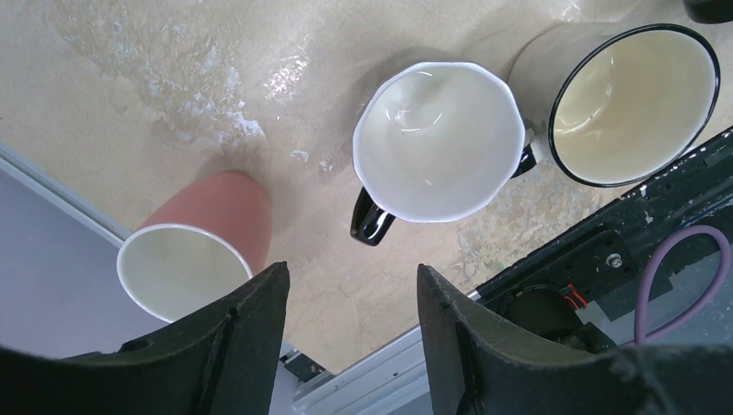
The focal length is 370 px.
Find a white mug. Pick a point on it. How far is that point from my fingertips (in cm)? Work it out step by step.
Where the fingertips would meet: pixel (352, 271), depth ≈ 14.8 cm
White mug: pixel (438, 133), depth ≈ 27.3 cm
Forward = object depth - fingertip depth = 27.3 - 14.8 = 12.5 cm
Right of the fingertips ≈ 5.7 cm
Down from the fingertips ≈ -8.1 cm
Total distance = √(forward² + right² + down²) = √(12.5² + 5.7² + (-8.1)²) = 15.9 cm
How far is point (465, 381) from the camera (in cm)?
7.5
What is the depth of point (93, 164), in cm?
29.9
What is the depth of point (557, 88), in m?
0.194
